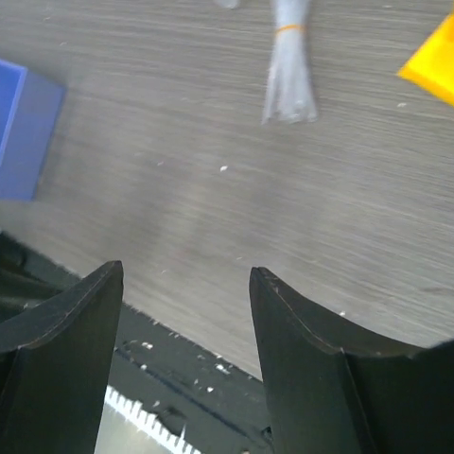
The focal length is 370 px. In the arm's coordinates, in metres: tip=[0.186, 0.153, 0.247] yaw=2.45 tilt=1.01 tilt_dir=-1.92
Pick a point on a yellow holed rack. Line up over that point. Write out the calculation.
Yellow holed rack: at (451, 65)
Going straight down, the gripper lands at: (301, 257)
Error right in the image ≈ 0.123 m
Error up in the image ≈ 0.155 m
Image right, in the arm's axes = (cos(yaw), sin(yaw)) = (cos(2.45), sin(2.45)) = (-0.770, 0.638)
Image up, in the arm's axes = (-sin(yaw), cos(yaw)) = (-0.638, -0.770)
Move = error right * image right + error up * image up = 0.123 * (-0.770, 0.638) + 0.155 * (-0.638, -0.770) = (-0.194, -0.041) m
New position = tip + move = (0.186, 0.153) + (-0.194, -0.041) = (-0.008, 0.112) m
Length of the move = sqrt((-0.194)^2 + (-0.041)^2) = 0.198 m
Lined up before moving (within 0.02 m)? 0.198 >= 0.02, so no
